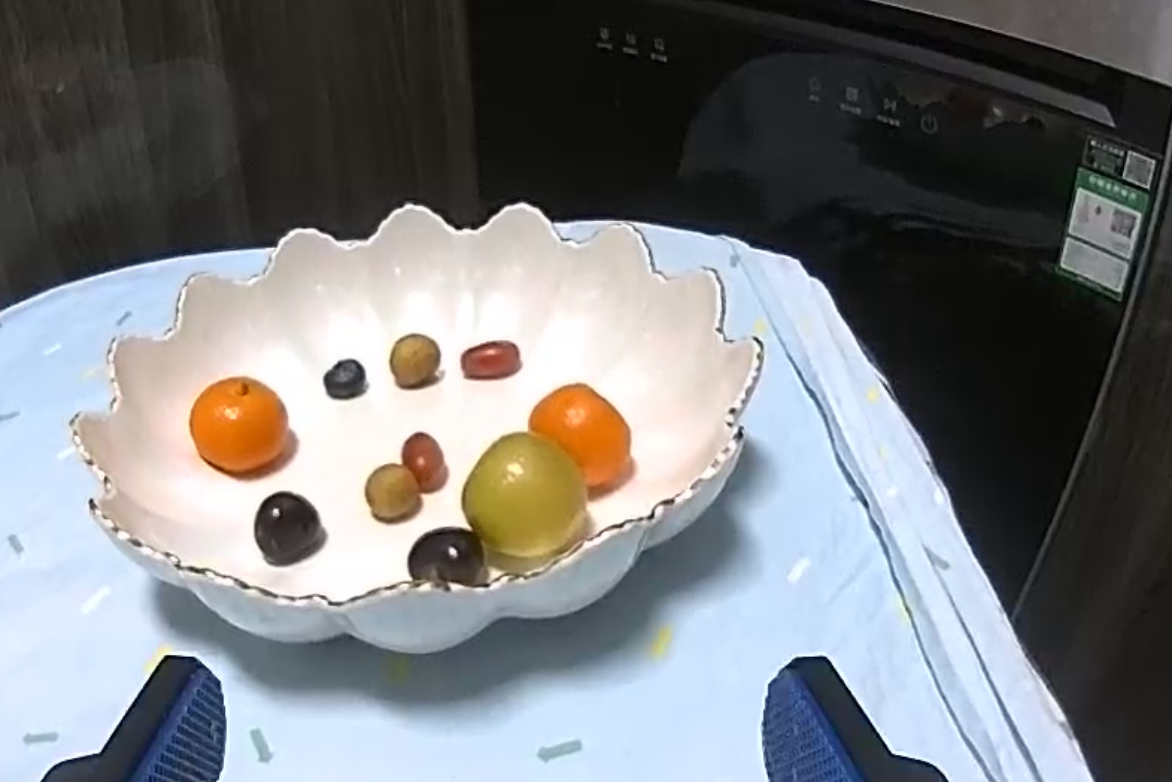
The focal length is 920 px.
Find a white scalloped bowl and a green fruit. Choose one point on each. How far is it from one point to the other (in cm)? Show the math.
White scalloped bowl: pixel (592, 314), depth ≈ 45.5 cm
Green fruit: pixel (525, 496), depth ≈ 33.6 cm
Difference in the image plane ≈ 8.8 cm
Depth difference = 45.5 - 33.6 = 11.9 cm
Total distance = √(difference in the image plane² + depth difference²) = √(8.8² + 11.9²) = 14.8 cm
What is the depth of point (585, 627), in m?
0.336
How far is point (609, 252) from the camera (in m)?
0.456
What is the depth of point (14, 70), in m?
0.582
